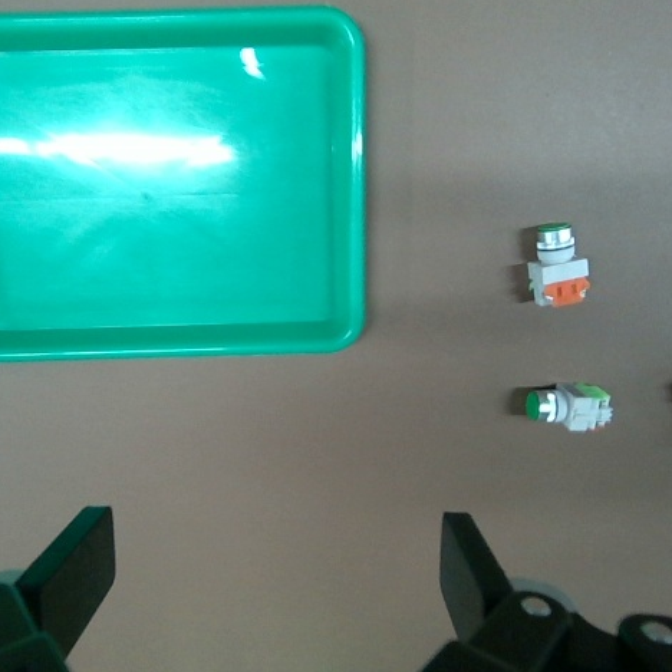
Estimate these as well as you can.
In the pointing direction, the distance still to close between the jaws and the green tray at (138, 180) is 0.282 m.
To line up on the green tray at (138, 180), the camera view shows the gripper should go up.
In this image, the green tray at (138, 180) sits on the gripper's left.
